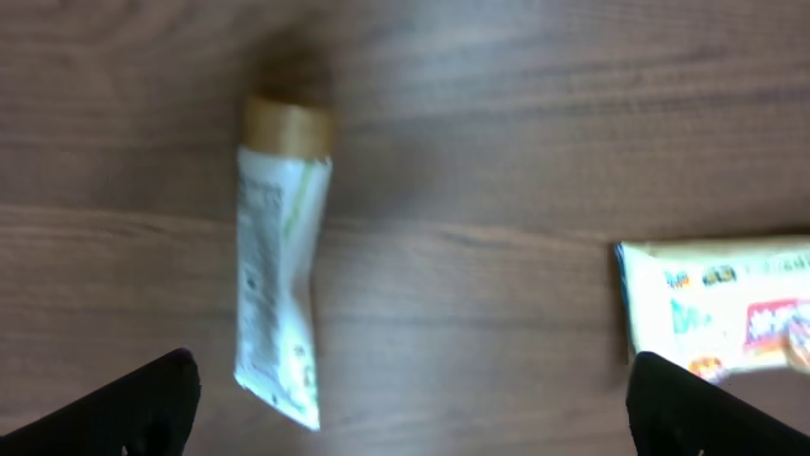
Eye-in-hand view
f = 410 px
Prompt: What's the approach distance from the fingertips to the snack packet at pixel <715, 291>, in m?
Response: 0.163 m

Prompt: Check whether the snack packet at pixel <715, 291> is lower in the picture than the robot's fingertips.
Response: no

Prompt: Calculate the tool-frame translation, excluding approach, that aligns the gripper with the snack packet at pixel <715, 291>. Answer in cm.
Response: right: 21.4 cm, then down: 9.0 cm

